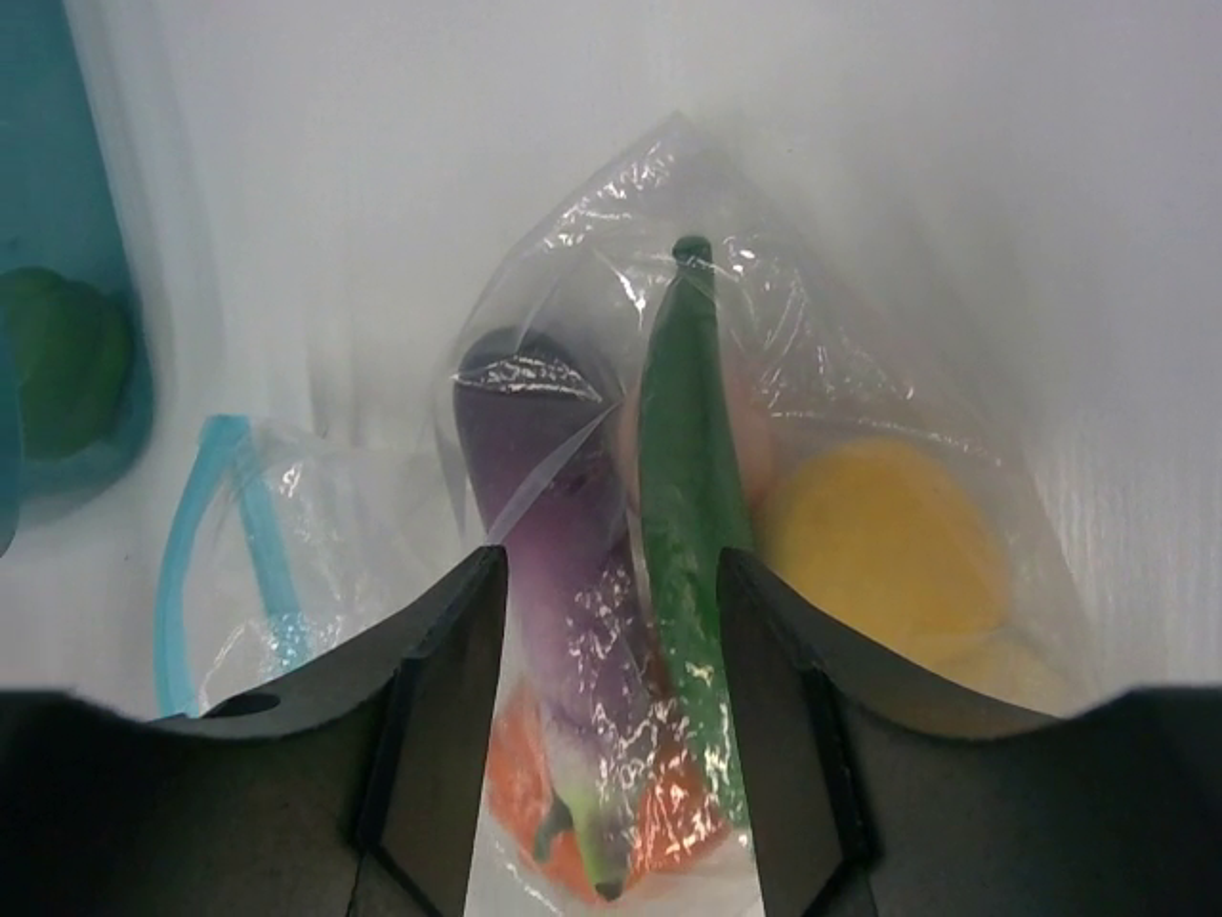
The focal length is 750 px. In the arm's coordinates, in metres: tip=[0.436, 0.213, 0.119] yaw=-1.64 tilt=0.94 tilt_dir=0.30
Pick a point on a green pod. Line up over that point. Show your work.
Green pod: at (694, 505)
Spot straight below the gripper: (682, 542)
Error right in the image ≈ 0.003 m
Error up in the image ≈ 0.009 m
Image right, in the arm's axes = (cos(yaw), sin(yaw)) = (cos(-1.64), sin(-1.64)) = (-0.069, -0.998)
Image up, in the arm's axes = (-sin(yaw), cos(yaw)) = (0.998, -0.069)
Move = error right × image right + error up × image up = 0.003 × (-0.069, -0.998) + 0.009 × (0.998, -0.069) = (0.009, -0.004) m
New position = tip + move = (0.436, 0.213) + (0.009, -0.004) = (0.445, 0.209) m
Distance to move = √(0.009² + (-0.004)²) = 0.010 m
Lined up already (within 0.02 m)? 0.010 < 0.02, so yes
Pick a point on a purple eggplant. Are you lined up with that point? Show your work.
Purple eggplant: at (531, 409)
Spot straight below the gripper: (682, 542)
Error right in the image ≈ -0.042 m
Error up in the image ≈ 0.034 m
Image right, in the arm's axes = (cos(yaw), sin(yaw)) = (cos(-1.64), sin(-1.64)) = (-0.069, -0.998)
Image up, in the arm's axes = (-sin(yaw), cos(yaw)) = (0.998, -0.069)
Move = error right × image right + error up × image up = -0.042 × (-0.069, -0.998) + 0.034 × (0.998, -0.069) = (0.037, 0.040) m
New position = tip + move = (0.436, 0.213) + (0.037, 0.040) = (0.473, 0.253) m
Distance to move = √(0.037² + 0.040²) = 0.054 m
Lined up (within 0.02 m)? 0.054 ≥ 0.02, so no
